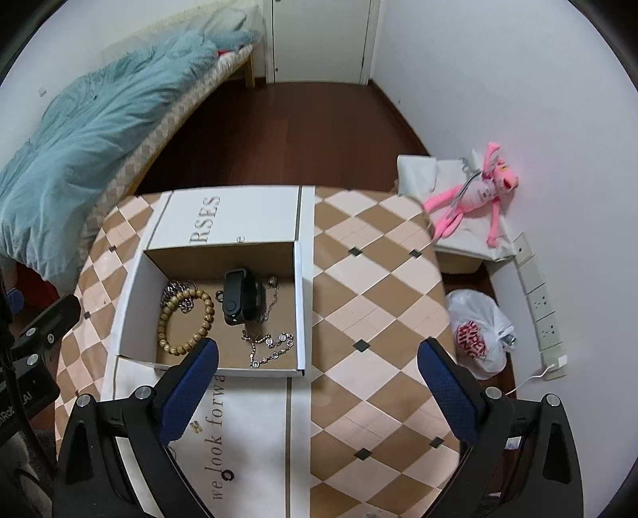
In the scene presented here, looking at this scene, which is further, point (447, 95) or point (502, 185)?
point (447, 95)

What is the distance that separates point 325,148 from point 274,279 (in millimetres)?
1095

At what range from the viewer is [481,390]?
0.06 metres

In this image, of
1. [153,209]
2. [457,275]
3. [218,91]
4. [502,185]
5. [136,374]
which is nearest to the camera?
[136,374]

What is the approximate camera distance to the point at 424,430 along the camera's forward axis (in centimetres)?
20.5

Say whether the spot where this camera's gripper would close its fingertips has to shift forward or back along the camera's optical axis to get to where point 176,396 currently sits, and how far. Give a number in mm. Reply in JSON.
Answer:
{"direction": "back", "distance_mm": 63}

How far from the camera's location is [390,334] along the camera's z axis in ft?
0.85

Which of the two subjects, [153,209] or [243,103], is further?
[243,103]

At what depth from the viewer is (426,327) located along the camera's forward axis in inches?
10.38

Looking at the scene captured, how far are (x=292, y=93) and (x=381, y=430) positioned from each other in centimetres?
209.5

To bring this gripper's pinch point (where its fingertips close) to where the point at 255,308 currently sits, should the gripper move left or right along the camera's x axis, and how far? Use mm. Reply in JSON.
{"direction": "left", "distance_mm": 63}

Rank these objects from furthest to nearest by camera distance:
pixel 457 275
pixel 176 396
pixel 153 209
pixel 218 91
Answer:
pixel 218 91
pixel 457 275
pixel 153 209
pixel 176 396

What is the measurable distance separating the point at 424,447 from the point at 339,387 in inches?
4.79

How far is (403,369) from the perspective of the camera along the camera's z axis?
24.1 centimetres

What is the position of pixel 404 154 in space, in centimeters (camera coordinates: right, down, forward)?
(48.2, -64.8, 119.0)

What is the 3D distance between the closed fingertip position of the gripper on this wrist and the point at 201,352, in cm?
6.2

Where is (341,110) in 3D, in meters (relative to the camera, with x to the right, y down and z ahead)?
(0.169, -1.097, 1.417)

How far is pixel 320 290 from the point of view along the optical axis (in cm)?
28.4

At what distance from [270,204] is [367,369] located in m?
0.26

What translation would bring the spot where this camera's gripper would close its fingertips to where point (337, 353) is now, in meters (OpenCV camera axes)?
(0.021, 0.050, 0.120)

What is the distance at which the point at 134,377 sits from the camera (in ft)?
0.70

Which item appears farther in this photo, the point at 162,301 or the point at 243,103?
the point at 243,103

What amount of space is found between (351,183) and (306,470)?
3.418ft

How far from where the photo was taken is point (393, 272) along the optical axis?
0.30 metres

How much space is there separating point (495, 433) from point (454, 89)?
1.19m

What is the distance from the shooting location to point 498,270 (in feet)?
2.19

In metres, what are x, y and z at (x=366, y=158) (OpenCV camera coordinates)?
(0.252, -0.569, 1.137)
